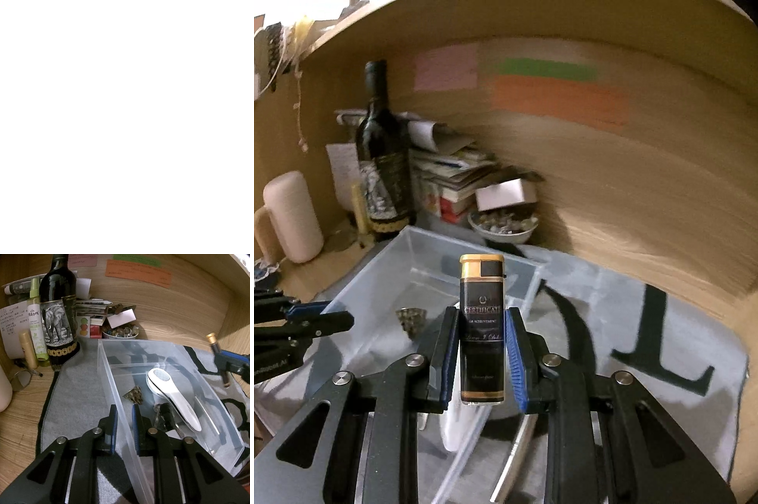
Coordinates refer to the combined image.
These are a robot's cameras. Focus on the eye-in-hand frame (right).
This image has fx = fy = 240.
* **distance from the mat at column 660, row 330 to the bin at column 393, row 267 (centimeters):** 35.8
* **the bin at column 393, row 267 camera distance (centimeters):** 25.4
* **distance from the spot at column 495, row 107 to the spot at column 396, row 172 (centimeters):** 19.6
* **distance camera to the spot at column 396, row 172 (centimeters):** 28.0
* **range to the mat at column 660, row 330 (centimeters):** 26.7
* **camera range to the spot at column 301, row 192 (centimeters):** 26.4
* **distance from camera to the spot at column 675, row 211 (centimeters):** 29.0
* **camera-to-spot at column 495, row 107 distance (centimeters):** 34.2
